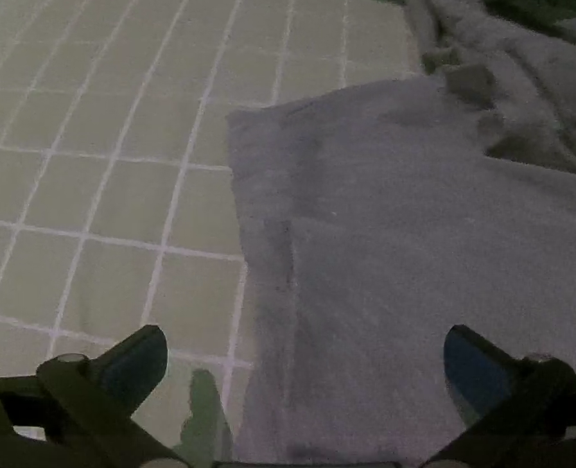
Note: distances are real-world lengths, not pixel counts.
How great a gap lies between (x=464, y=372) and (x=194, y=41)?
0.811 ft

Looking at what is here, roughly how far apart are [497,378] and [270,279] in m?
0.105

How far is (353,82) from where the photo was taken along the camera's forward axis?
268mm

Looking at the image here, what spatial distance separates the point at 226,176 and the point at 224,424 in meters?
0.115

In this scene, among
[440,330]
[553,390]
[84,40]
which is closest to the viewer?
[553,390]

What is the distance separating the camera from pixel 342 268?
0.625ft

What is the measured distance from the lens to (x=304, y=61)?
10.82 inches

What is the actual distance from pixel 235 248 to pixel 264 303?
0.113ft

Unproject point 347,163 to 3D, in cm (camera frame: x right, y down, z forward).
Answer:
(2.8, -3.3, 22.2)

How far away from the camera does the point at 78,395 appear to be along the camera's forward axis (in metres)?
0.081

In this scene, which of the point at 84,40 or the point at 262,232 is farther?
the point at 84,40

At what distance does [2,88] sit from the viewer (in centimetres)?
25.2

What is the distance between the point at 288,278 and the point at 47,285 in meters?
0.107

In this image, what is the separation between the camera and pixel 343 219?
205 millimetres

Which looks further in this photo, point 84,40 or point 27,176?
point 84,40

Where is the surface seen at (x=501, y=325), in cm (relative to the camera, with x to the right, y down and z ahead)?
(8.5, 3.7, 17.6)

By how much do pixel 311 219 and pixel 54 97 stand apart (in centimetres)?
17.0

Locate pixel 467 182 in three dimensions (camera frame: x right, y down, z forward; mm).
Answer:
(85, -24, 216)

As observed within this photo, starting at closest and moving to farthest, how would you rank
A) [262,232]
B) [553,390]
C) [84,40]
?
[553,390] < [262,232] < [84,40]

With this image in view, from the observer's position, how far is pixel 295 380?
166 millimetres

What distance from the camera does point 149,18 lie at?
290mm

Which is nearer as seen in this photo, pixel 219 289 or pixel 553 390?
pixel 553 390

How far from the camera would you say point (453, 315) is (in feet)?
0.584
